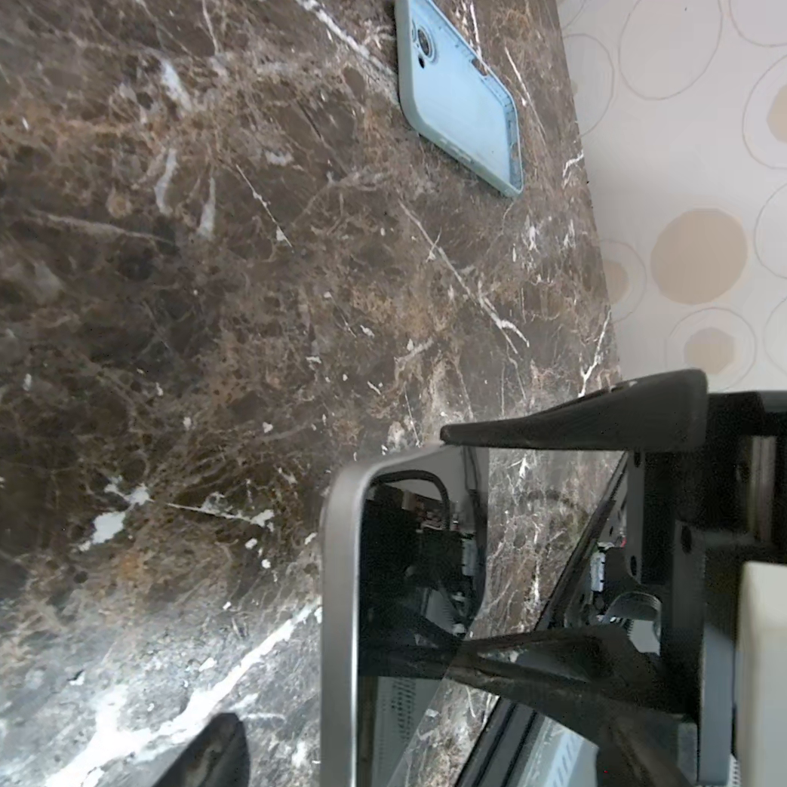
In this wrist-cam shot, is the light blue phone case at pixel (460, 108) right of the fingers?
A: No
B: Yes
Answer: B
Robot, how far up or down in your own frame do you need to shift to line up with the light blue phone case at pixel (460, 108)?
A: up 12.8 centimeters
B: down 12.8 centimeters
Answer: A
How far does the TCP still need to travel forward to reach the level of the light blue phone case at pixel (460, 108)?
A: 57.7 centimeters
B: 35.0 centimeters
Answer: B
